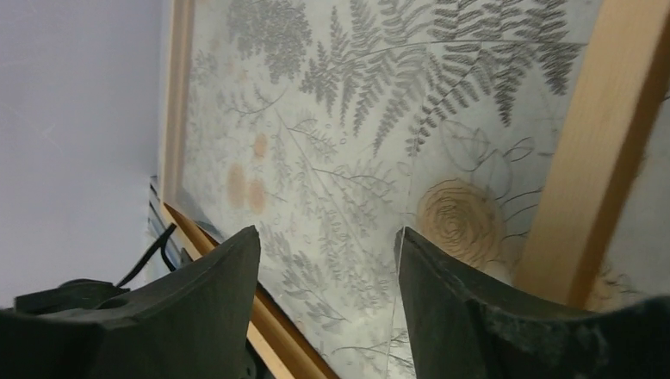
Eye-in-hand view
What distance is the surface at column 468, row 50 from the camera at in mm? Reply in plain English.
Answer: It's 145mm away.
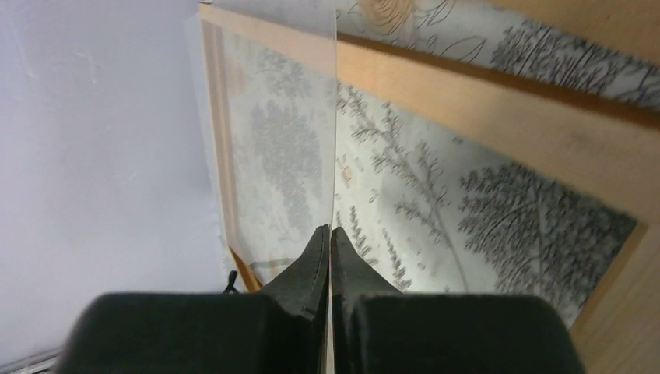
What distance is the surface at column 152, row 73 from the camera at in mm? Reply in plain English.
Answer: It's 486mm away.
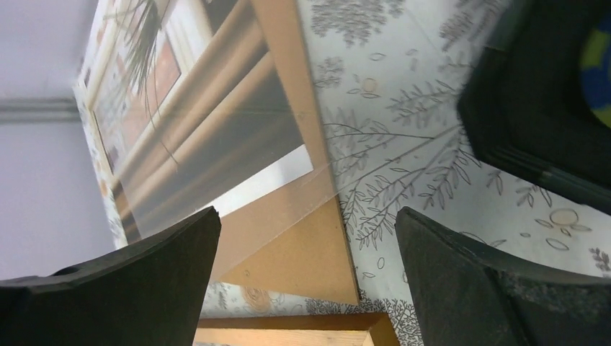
What distance is the surface at column 36, row 23 from the camera at in mm? Reply in plain English.
Answer: It's 379mm away.
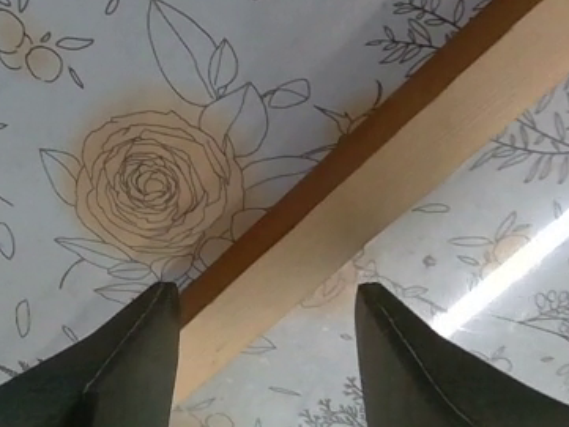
What distance is the surface at column 350, row 60 from the camera at in mm? Reply in plain English.
Answer: It's 146mm away.
